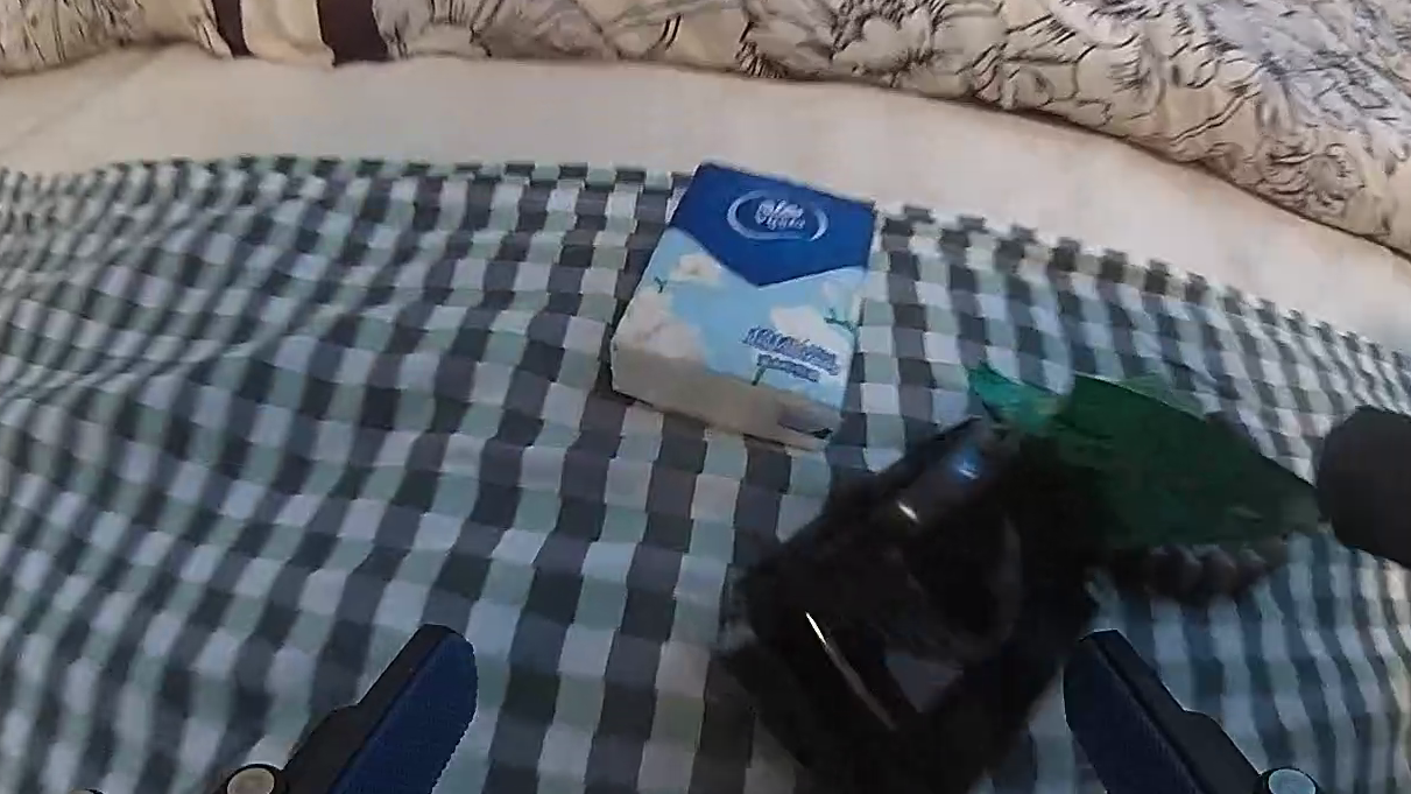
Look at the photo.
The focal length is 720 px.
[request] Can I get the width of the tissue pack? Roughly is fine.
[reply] 0.05 m, roughly.
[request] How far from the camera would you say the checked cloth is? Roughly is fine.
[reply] About 0.14 m from the camera.
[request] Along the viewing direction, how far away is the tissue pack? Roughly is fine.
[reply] Around 0.16 m.
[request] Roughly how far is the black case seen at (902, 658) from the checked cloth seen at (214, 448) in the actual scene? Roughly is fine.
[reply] It's about 0.16 m.
